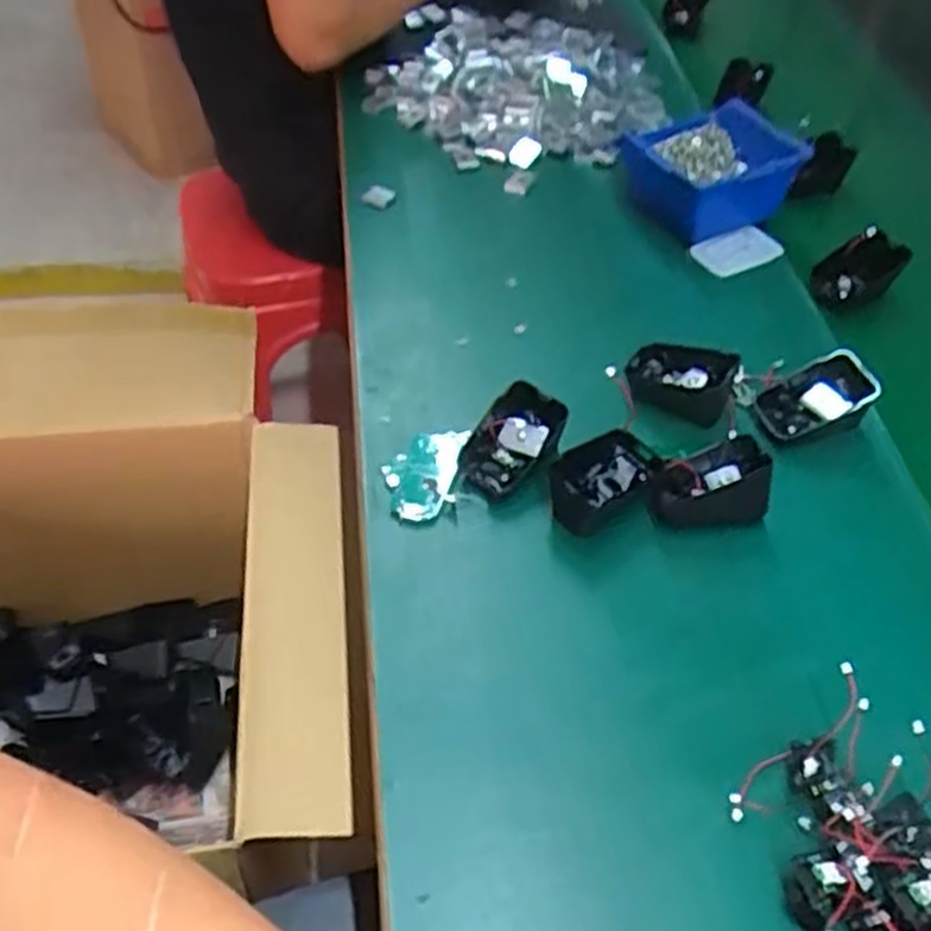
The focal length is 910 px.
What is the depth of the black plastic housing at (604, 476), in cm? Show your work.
Edge pixels: (555, 520), (639, 440)
Actual size ≈ 7.2 cm
Size in pixels = √((639 - 555)² + (520 - 440)²) = 116 px
Depth = focal length × actual size / size in pixels = 910 × 7.2 / 116 = 56.5 cm
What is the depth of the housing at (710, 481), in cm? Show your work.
Edge pixels: (649, 484), (771, 484)
Actual size ≈ 7.4 cm
Size in pixels = 771 - 649 = 122 px
Depth = focal length × actual size / size in pixels = 910 × 7.4 / 122 = 55.2 cm
